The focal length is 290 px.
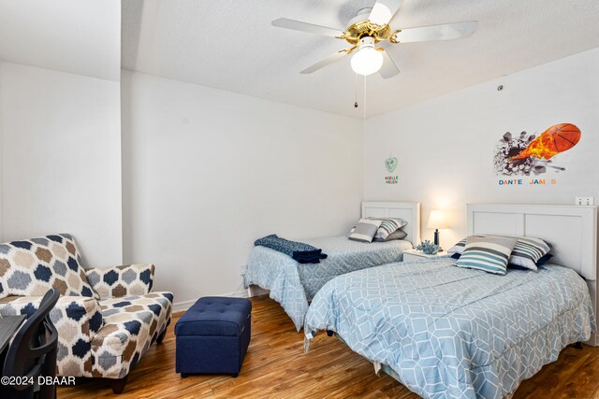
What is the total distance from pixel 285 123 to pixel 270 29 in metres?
1.75

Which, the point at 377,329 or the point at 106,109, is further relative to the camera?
the point at 106,109

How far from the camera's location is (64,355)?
5.75 feet

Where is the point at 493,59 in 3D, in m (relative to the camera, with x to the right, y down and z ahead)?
(1.76, -1.27, 2.66)

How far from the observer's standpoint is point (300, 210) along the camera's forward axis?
13.3 feet

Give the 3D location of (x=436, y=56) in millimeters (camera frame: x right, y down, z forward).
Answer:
(1220, -1274, 2617)

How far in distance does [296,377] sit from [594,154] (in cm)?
305

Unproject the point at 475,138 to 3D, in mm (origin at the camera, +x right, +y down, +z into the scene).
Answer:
(1975, -681, 3293)

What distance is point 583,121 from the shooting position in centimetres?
255

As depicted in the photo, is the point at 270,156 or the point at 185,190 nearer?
the point at 185,190

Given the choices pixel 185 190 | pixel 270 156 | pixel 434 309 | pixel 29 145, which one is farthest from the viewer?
pixel 270 156

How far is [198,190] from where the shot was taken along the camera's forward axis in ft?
10.8

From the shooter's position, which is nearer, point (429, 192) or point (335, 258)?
point (335, 258)

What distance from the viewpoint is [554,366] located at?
7.20ft

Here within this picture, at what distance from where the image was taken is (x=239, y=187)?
3557 millimetres

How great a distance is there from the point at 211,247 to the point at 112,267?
3.42ft

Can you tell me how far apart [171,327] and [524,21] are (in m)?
3.87

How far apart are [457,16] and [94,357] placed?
10.6 feet

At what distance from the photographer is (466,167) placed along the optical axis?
3383 mm

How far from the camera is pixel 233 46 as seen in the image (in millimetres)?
2426

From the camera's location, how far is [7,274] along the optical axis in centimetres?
191

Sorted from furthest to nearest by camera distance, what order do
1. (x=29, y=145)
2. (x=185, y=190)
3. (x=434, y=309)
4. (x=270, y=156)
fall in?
(x=270, y=156) → (x=185, y=190) → (x=29, y=145) → (x=434, y=309)

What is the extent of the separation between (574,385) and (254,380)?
216cm
